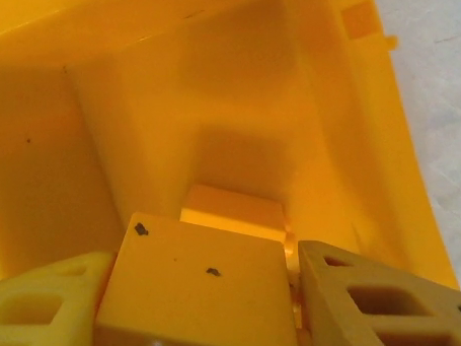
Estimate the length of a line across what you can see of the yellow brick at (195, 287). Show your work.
Physical span ≈ 3.5 cm
Edges: (107, 287), (289, 287)
Span in pixels = 289 - 107 = 182 px
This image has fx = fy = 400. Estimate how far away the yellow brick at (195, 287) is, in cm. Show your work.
Depth = focal length * physical span / span in pixels = 400 * 3.5 / 182 = 7.7 cm
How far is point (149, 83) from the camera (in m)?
0.171
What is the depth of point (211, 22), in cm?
16.4
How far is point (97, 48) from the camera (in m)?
0.157
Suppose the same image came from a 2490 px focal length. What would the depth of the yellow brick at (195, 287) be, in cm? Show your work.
Depth = focal length * physical span / span in pixels = 2490 * 3.5 / 182 = 47.9 cm
